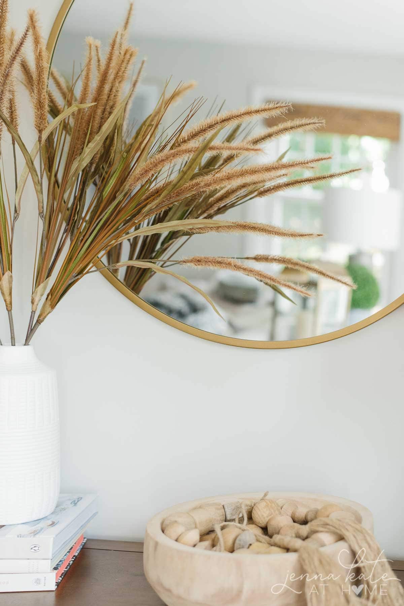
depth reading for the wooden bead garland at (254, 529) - 1017 mm
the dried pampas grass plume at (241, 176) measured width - 19 mm
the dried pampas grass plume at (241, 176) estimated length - 215 mm
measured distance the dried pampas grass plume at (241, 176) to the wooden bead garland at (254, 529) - 448 mm
